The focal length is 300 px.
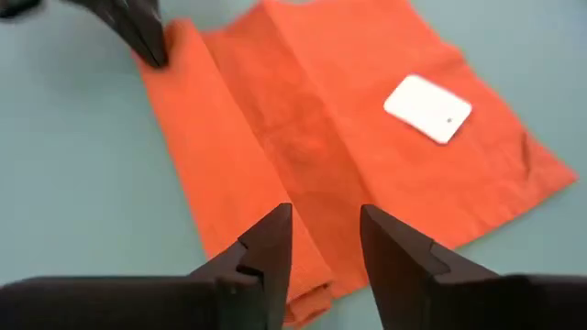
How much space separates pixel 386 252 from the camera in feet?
0.260

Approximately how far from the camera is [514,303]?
0.039m

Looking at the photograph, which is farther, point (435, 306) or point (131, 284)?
point (435, 306)

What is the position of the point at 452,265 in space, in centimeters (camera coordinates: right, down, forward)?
(3.3, 2.1, 6.2)

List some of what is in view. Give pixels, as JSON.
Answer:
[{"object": "strip", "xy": [229, 183]}]

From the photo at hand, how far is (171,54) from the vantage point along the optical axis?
0.819 ft

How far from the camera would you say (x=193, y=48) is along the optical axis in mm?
249

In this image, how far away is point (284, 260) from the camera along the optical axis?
0.087m

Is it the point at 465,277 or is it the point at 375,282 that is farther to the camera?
the point at 375,282

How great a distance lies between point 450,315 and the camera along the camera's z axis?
5.3 cm

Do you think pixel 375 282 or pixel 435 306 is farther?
pixel 375 282

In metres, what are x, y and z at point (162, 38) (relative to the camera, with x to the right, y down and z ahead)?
(-0.104, -0.102, 0.236)

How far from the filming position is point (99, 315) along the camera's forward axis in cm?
3.5

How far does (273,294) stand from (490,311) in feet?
0.154

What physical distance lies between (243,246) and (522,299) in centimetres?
5.4

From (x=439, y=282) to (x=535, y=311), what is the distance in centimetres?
2.1

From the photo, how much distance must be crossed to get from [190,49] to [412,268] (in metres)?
0.246

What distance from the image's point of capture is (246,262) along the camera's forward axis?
0.064 meters
